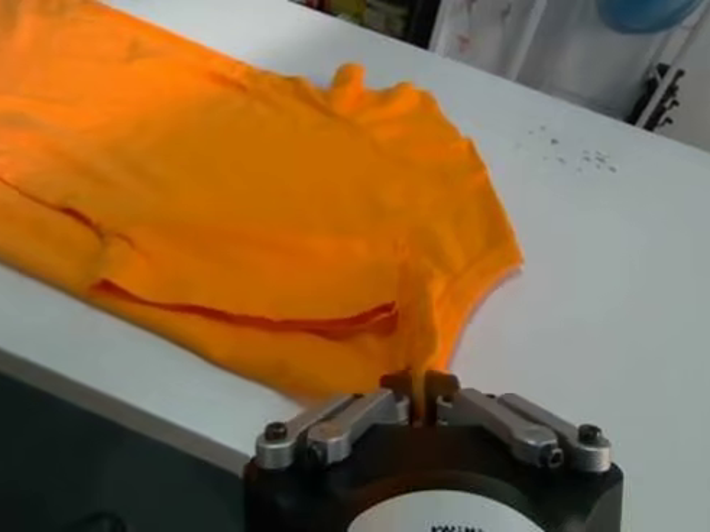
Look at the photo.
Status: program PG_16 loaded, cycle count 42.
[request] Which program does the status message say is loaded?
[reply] The loaded program is PG_16.
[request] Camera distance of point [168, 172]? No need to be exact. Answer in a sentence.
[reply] I'd estimate 34 cm.
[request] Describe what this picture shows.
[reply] A black and silver gripper is at the edge of an orange shirt that lies partly folded on a white table.
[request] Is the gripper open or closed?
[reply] Nearly closed, pinching some fabric
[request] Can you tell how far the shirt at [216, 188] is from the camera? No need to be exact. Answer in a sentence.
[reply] I'd say 34 cm.
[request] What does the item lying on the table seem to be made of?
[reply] Soft fabric
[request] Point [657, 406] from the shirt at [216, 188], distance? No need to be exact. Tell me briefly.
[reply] Estimated: 32 cm.
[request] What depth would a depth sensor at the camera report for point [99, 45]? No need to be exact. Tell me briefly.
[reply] Close to 46 cm.
